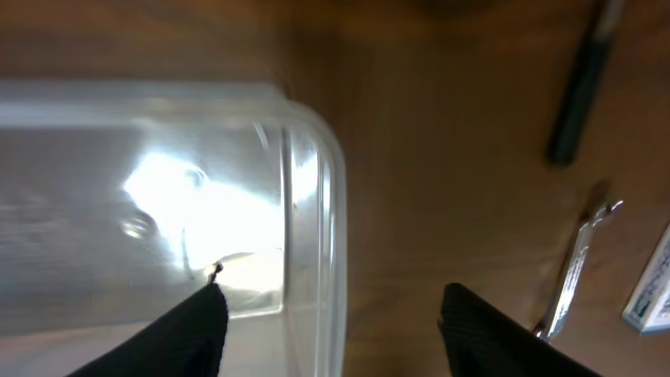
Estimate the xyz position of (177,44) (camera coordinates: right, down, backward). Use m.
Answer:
(-0.075, -0.069, -0.161)

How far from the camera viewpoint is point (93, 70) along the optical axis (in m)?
0.159

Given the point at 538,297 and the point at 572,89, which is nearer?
the point at 572,89

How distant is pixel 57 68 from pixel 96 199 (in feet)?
0.225

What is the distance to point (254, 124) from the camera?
0.185m

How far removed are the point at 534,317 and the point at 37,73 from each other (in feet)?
1.288

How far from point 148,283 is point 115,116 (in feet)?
0.353

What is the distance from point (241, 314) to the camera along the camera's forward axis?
24.2cm

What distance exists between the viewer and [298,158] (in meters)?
0.199

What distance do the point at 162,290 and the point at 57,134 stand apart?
0.362ft

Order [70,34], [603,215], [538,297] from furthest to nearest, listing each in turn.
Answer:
[538,297] > [603,215] > [70,34]

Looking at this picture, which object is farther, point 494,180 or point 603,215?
point 603,215

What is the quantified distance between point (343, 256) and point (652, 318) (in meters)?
0.298

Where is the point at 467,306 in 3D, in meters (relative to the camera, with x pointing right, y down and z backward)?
(0.031, 0.028, -0.080)

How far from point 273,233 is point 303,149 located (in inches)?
2.33

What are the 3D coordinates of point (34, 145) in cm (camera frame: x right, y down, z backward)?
(-15.0, -2.2, -16.8)

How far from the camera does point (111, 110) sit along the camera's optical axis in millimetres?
168

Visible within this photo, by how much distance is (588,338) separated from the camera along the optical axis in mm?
344

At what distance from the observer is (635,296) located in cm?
31.8

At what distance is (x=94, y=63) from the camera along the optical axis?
158 millimetres

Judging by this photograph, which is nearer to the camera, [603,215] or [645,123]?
[645,123]

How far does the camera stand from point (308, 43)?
0.173 metres

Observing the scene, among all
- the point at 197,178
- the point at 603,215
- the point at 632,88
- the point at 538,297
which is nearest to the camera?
the point at 197,178
